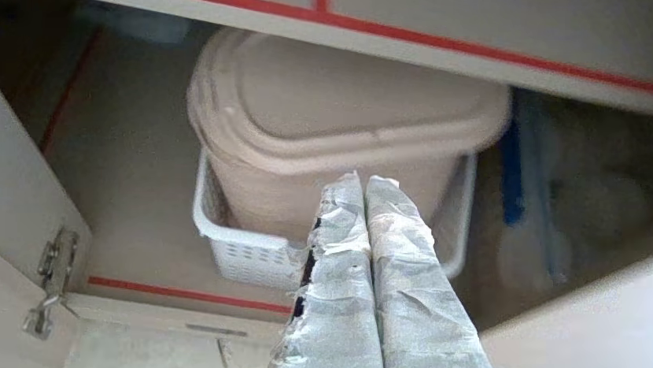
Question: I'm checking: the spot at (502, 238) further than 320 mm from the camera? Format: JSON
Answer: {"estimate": true}

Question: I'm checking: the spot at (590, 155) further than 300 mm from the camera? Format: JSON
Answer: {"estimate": true}

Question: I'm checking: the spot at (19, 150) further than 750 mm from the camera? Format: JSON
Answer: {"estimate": false}

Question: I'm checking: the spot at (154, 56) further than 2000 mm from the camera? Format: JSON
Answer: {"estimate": false}

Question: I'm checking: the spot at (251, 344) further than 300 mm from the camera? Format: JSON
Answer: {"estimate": true}

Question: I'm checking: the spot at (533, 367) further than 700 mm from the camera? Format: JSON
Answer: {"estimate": false}

